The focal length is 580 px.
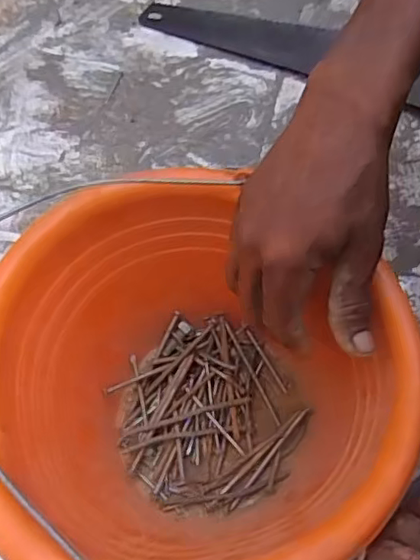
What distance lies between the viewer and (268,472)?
449mm

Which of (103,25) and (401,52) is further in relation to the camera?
(103,25)

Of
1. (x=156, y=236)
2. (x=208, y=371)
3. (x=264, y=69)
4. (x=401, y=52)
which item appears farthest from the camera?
(x=264, y=69)

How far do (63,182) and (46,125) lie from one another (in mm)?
76

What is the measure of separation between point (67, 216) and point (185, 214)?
78 mm

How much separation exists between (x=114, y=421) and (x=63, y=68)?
1.342ft

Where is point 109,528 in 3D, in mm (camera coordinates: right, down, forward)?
(-56, 141, 347)

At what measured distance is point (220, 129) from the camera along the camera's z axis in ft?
2.00

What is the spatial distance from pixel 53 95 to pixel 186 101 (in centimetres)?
14.5

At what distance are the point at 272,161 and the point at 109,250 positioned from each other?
0.14 meters

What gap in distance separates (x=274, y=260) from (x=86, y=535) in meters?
0.17

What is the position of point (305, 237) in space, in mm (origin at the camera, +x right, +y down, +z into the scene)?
(50, -22, 296)

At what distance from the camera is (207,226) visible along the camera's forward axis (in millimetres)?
409

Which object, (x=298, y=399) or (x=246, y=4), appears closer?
(x=298, y=399)

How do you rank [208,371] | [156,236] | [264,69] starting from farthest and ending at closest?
1. [264,69]
2. [208,371]
3. [156,236]

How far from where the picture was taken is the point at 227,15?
686 millimetres

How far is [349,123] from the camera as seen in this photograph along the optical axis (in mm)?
292

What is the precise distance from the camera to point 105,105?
63.2 centimetres

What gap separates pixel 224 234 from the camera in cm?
41.0

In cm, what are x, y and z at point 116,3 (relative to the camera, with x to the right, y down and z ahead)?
(-11.2, -33.7, 70.5)

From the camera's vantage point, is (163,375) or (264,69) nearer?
(163,375)

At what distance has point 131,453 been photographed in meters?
0.45

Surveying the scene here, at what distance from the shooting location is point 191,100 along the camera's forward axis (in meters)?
0.63
